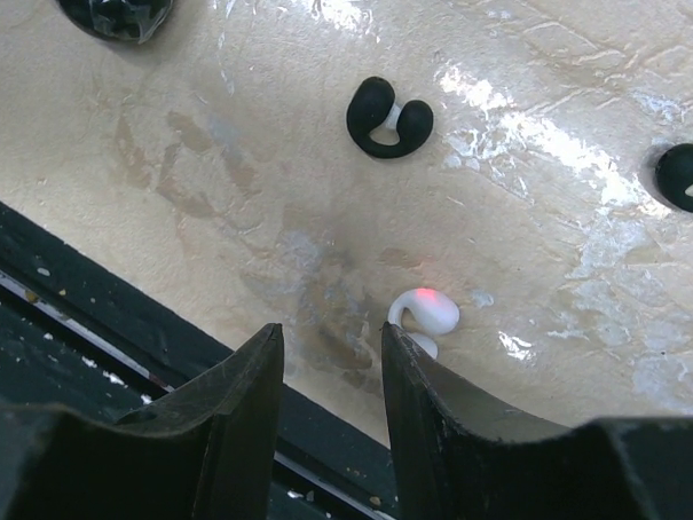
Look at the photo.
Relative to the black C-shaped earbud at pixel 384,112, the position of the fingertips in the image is lower.
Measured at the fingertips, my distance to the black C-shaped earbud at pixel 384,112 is 7.2cm.
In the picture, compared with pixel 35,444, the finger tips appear higher.
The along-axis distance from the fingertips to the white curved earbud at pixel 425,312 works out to 1.0cm.
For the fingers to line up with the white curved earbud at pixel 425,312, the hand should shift 3.3cm to the right.
